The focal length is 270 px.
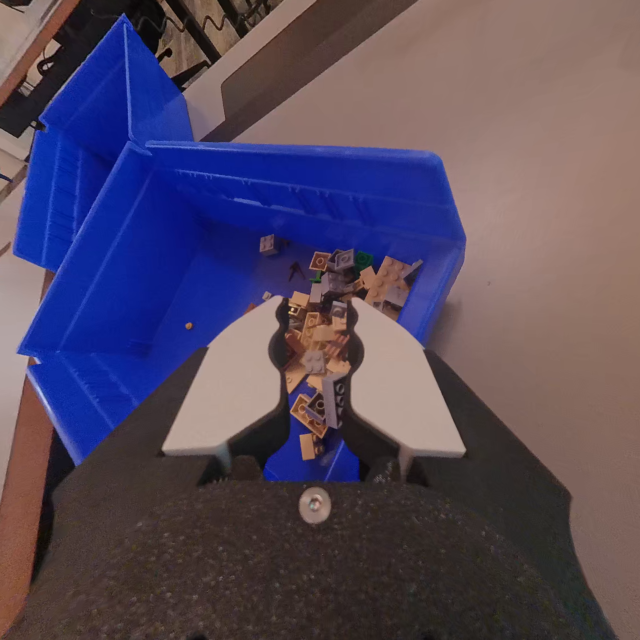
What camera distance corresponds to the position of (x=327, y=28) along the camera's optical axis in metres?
0.325

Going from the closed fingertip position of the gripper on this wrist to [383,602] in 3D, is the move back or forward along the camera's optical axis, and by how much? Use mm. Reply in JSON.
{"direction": "back", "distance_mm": 105}

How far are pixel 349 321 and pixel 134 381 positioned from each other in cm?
24.0

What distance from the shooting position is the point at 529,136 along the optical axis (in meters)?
0.191

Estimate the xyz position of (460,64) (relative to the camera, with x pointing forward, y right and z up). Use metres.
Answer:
(0.231, 0.121, 0.220)

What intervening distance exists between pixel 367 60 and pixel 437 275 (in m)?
0.284

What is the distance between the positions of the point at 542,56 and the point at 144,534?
342 millimetres

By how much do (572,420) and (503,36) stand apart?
29.6 centimetres

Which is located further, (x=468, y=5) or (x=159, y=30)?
(x=159, y=30)

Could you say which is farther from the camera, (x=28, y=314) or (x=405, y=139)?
(x=28, y=314)

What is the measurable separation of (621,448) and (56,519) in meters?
0.217

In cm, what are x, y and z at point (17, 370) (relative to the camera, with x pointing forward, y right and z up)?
(31.6, -35.6, -6.0)

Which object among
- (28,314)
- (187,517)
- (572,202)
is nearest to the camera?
(187,517)

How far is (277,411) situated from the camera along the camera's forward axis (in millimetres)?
71

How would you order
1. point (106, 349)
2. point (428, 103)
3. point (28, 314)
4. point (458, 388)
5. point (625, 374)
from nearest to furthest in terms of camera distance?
point (458, 388), point (625, 374), point (428, 103), point (106, 349), point (28, 314)

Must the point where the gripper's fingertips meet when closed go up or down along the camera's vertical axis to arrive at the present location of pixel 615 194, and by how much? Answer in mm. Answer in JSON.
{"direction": "up", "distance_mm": 66}

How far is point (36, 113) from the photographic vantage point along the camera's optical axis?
53.15 inches

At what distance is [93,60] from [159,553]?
603 millimetres

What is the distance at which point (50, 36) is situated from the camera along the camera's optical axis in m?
1.076

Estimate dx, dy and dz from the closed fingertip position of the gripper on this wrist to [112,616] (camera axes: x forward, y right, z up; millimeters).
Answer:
(-107, -27, -50)

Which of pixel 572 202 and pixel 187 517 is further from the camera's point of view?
pixel 572 202

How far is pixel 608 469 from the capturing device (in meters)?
0.134

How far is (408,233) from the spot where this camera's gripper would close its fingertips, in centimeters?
6.9

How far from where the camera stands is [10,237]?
19.03 inches

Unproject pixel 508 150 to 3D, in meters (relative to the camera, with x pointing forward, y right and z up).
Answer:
(0.195, 0.137, 0.123)

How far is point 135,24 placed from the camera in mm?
1115

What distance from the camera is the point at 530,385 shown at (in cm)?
15.6
